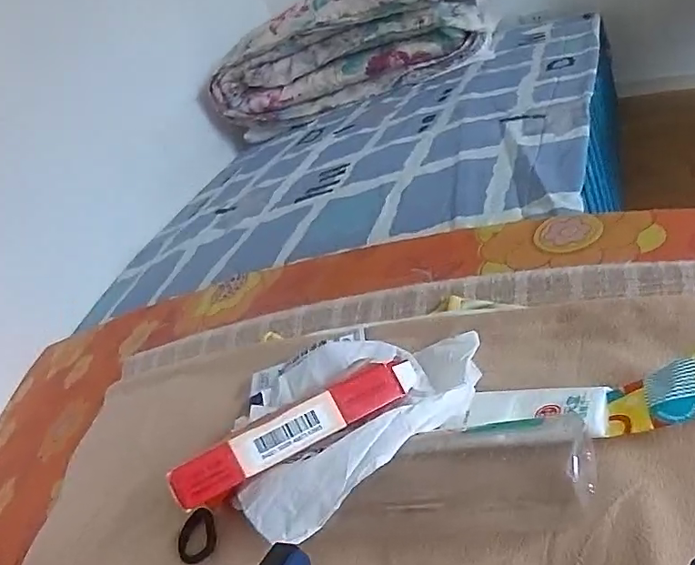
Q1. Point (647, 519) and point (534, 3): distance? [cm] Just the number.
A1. 164.2

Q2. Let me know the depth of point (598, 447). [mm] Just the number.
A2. 259

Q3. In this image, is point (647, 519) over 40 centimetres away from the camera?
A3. No

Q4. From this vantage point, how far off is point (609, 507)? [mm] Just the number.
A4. 230

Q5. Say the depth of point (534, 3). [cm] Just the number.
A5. 148.1

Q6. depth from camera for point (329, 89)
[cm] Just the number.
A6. 138.2

